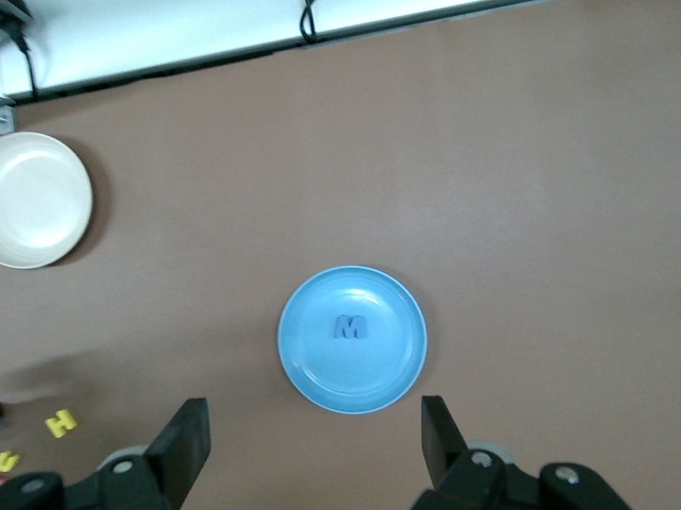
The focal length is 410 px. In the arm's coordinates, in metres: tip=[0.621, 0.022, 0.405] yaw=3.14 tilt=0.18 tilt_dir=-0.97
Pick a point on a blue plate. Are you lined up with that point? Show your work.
Blue plate: pixel (320, 373)
Where the gripper would land: (362, 308)
Error right in the image: about -0.058 m
Error up in the image: about -0.088 m
Image right, in the arm's axes = (cos(yaw), sin(yaw)) = (cos(3.14), sin(3.14)) = (-1.000, 0.002)
Image up, in the arm's axes = (-sin(yaw), cos(yaw)) = (-0.002, -1.000)
Move = error right * image right + error up * image up = -0.058 * (-1.000, 0.002) + (-0.088) * (-0.002, -1.000) = (0.058, 0.088) m
New position = tip + move = (0.621, 0.022) + (0.058, 0.088) = (0.679, 0.110) m
Distance to move = sqrt(0.058^2 + 0.088^2) = 0.105 m
Lined up (within 0.02 m)? 0.105 >= 0.02, so no
